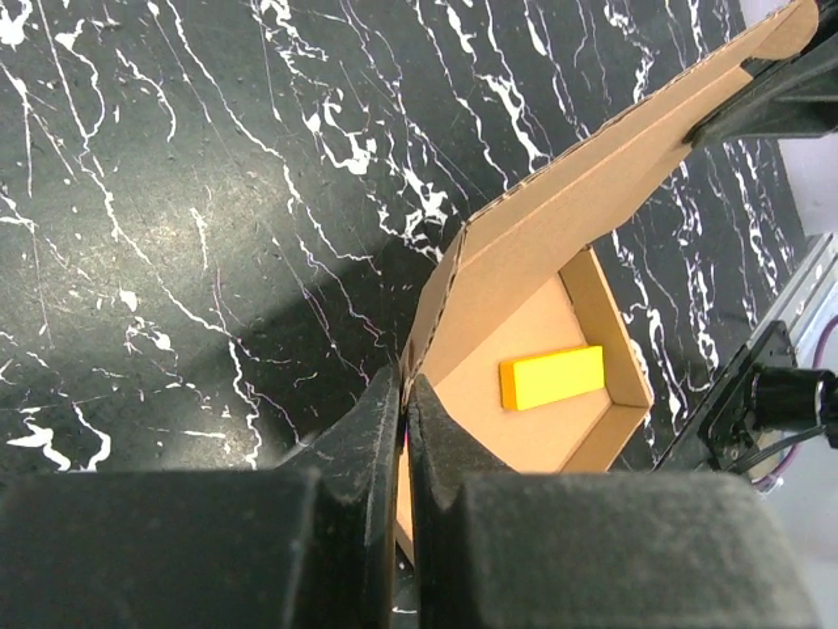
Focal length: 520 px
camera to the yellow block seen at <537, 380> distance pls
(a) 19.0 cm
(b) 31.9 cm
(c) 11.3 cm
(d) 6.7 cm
(b)
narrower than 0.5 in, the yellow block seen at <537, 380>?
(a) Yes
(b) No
(b)
